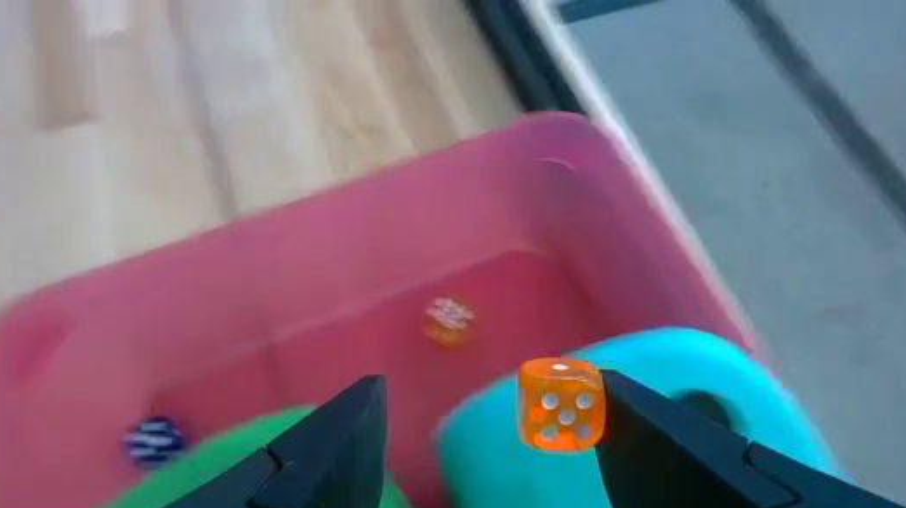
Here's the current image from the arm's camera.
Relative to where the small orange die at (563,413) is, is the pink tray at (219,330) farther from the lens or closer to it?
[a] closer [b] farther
b
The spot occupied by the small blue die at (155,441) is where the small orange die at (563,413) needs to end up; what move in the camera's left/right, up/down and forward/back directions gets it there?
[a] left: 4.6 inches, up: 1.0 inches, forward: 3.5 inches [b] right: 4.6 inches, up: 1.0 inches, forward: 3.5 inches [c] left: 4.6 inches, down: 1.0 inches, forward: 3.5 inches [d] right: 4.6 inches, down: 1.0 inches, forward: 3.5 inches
c
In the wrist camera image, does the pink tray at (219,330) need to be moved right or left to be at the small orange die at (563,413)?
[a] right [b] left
a
